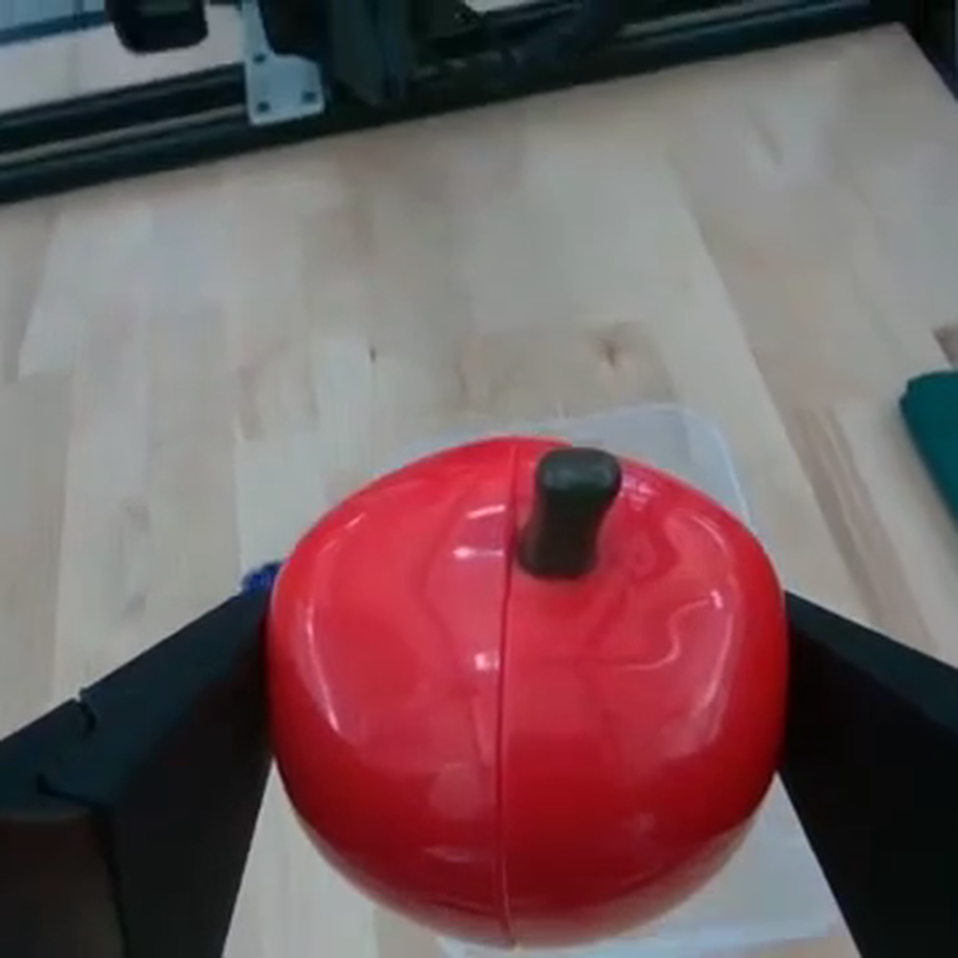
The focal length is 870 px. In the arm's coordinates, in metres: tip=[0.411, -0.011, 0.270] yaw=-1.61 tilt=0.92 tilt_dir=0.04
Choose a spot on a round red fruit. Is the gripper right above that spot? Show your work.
Round red fruit: pixel (525, 677)
Going straight down, the gripper lands at: (531, 637)
Offset right in the picture ≈ 0.000 m
Offset up in the picture ≈ -0.016 m
Picture right, in the arm's axes = (cos(yaw), sin(yaw)) = (cos(-1.61), sin(-1.61)) = (-0.039, -0.999)
Picture up, in the arm's axes = (-sin(yaw), cos(yaw)) = (0.999, -0.039)
Move = offset right × picture right + offset up × picture up = 0.000 × (-0.039, -0.999) + (-0.016) × (0.999, -0.039) = (-0.016, 0.001) m
Target = tip + move = (0.411, -0.011) + (-0.016, 0.001) = (0.395, -0.010) m
Distance to move = √((-0.016)² + 0.001²) = 0.016 m
Lined up (within 0.02 m)? 0.016 < 0.02, so yes
